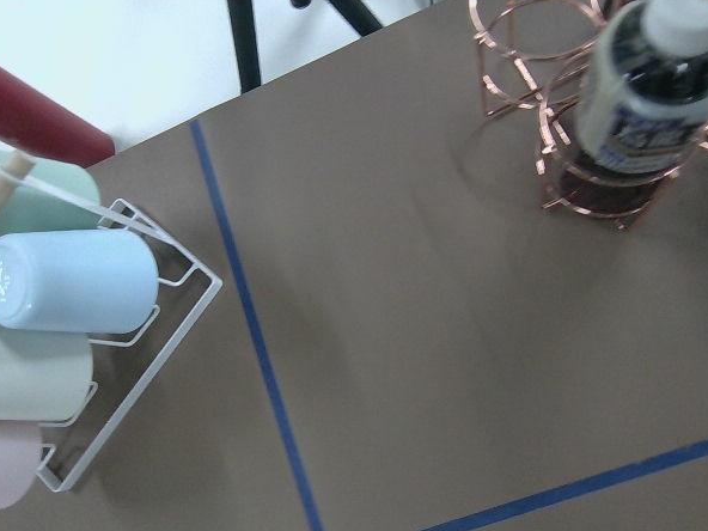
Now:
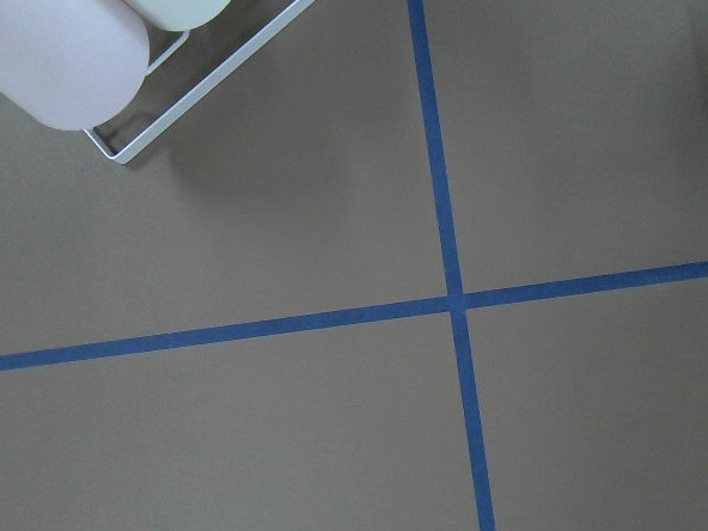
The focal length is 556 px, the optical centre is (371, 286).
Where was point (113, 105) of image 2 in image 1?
[19, 491]
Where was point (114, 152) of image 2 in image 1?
[61, 481]
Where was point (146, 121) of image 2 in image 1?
[80, 453]
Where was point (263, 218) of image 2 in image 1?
[170, 517]
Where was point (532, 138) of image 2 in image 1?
[362, 413]
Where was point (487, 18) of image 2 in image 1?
[310, 323]
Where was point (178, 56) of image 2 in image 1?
[97, 399]
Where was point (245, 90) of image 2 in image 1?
[145, 415]
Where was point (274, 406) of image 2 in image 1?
out of view
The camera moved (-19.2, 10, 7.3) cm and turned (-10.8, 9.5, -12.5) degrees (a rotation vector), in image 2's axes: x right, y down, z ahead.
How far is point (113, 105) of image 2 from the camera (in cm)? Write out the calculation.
Same point in image 1: (19, 491)
Lens distortion: small
With the camera's turn undone = (19, 491) rotated by (10.8, -9.5, 12.5) degrees = (-138, 301)
Shift in x = -138 - 113 = -251 px
Pixels from centre = -138 - 371 = -509 px
Depth = (focal length × move right - pixels from centre × move ahead) / shift = (556 × (-19.2) - (-509) × 7.3) / (-251) = (-10675.2 - (-3715.7)) / (-251) = -6959.5 / (-251) = 27.7 cm
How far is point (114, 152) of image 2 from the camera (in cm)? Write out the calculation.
Same point in image 1: (61, 481)
Lens distortion: small
With the camera's turn undone = (61, 481) rotated by (10.8, -9.5, 12.5) degrees = (-86, 300)
Shift in x = -86 - 114 = -200 px
Pixels from centre = -86 - 371 = -457 px
Depth = (focal length × move right - pixels from centre × move ahead) / shift = (556 × (-19.2) - (-457) × 7.3) / (-200) = (-10675.2 - (-3336.1)) / (-200) = -7339.1 / (-200) = 36.7 cm
